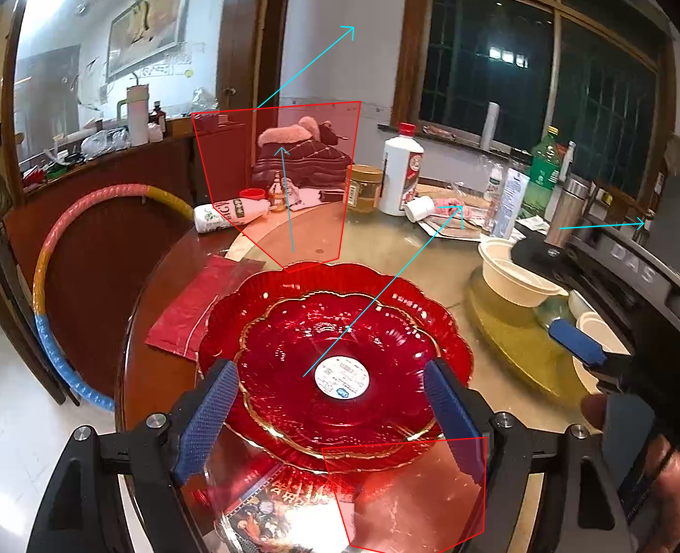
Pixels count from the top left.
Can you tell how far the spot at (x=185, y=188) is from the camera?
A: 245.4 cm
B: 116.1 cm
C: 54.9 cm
B
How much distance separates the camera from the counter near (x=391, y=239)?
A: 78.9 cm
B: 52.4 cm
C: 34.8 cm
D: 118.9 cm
B
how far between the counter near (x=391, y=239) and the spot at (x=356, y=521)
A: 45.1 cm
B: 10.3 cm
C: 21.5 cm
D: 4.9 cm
A
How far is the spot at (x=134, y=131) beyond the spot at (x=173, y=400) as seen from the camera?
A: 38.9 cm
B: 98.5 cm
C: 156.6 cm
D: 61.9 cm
D
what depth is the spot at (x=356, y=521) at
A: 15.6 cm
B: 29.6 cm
A
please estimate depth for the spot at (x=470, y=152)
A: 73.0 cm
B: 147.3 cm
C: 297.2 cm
B
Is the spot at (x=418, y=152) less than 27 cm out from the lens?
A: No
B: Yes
A
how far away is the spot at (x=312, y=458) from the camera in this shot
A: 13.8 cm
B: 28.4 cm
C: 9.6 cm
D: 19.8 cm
A
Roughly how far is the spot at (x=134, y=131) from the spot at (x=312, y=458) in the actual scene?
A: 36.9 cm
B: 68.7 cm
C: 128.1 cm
C
